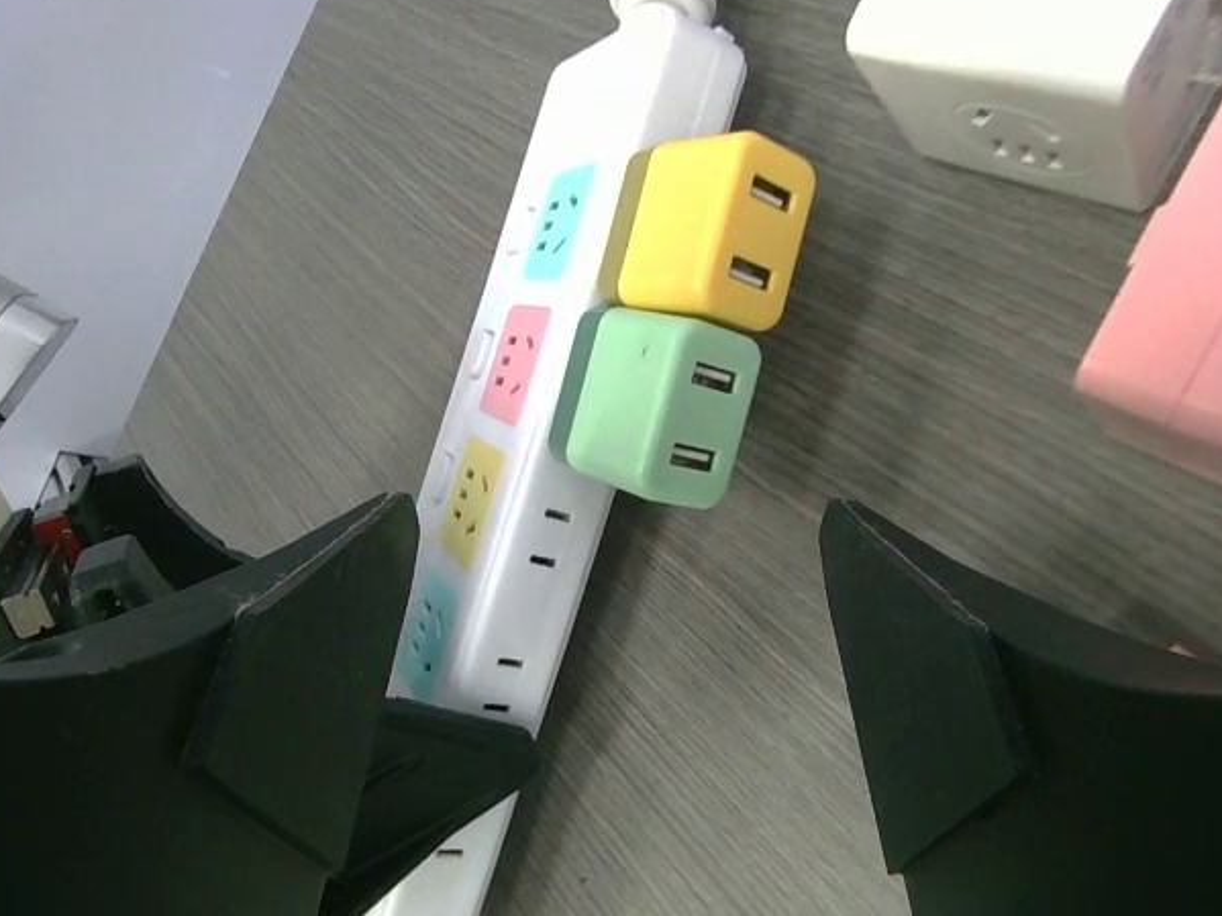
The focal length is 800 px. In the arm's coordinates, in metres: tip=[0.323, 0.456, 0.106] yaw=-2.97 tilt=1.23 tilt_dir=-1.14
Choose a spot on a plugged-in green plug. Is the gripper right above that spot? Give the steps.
Plugged-in green plug: pixel (657, 429)
Spot straight below the gripper: (806, 561)
Gap right in the picture ≈ -0.002 m
Gap up in the picture ≈ 0.022 m
Picture right, in the arm's axes = (cos(yaw), sin(yaw)) = (cos(-2.97), sin(-2.97)) = (-0.985, -0.171)
Picture up, in the arm's axes = (-sin(yaw), cos(yaw)) = (0.171, -0.985)
Move = gap right × picture right + gap up × picture up = -0.002 × (-0.985, -0.171) + 0.022 × (0.171, -0.985) = (0.006, -0.021) m
Goal = tip + move = (0.323, 0.456) + (0.006, -0.021) = (0.329, 0.435) m
Length of the move = √(0.006² + (-0.021)²) = 0.022 m
Lined up (within 0.02 m)? 0.022 ≥ 0.02, so no
